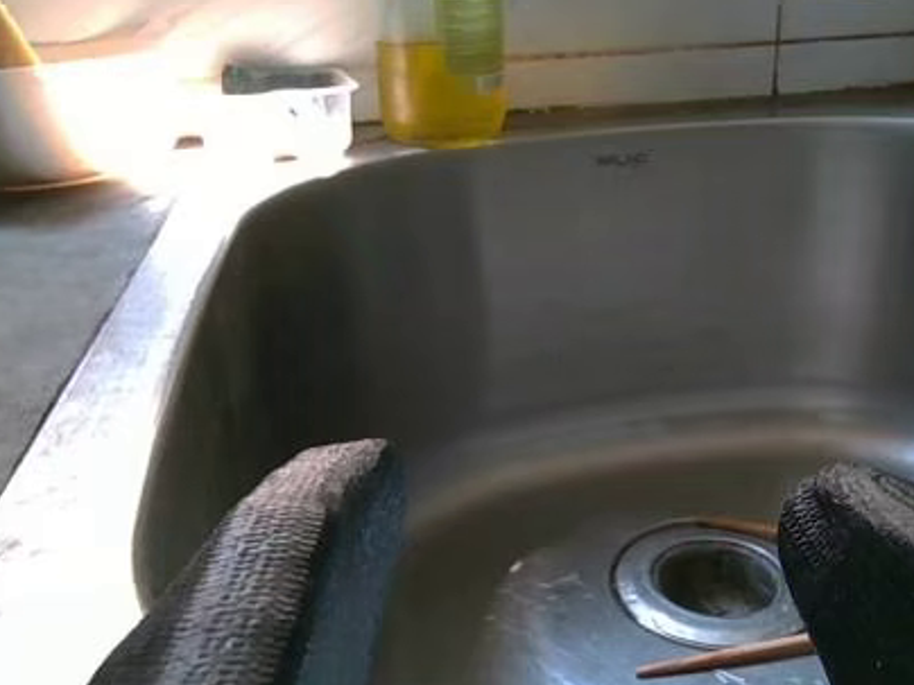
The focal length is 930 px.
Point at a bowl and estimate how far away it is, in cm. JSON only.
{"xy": [71, 120], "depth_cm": 41.9}
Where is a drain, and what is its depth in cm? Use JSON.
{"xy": [700, 584], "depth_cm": 48.9}
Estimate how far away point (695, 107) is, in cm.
56.3
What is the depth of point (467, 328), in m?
0.529
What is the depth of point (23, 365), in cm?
24.9
